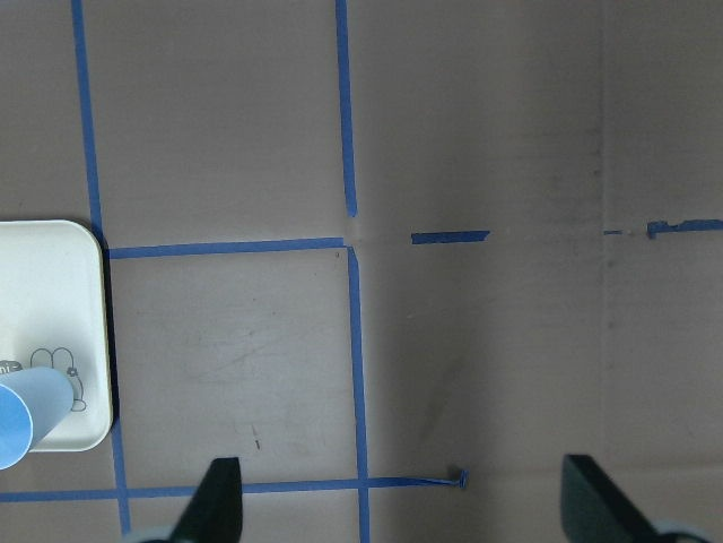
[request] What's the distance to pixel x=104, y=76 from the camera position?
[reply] 0.481 meters
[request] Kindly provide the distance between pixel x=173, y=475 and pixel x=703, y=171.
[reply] 0.590 meters
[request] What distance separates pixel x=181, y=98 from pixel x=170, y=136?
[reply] 0.036 meters
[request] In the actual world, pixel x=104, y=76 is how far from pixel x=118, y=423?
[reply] 0.331 meters
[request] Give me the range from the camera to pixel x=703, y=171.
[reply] 0.489 meters
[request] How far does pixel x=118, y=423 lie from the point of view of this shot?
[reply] 0.514 meters
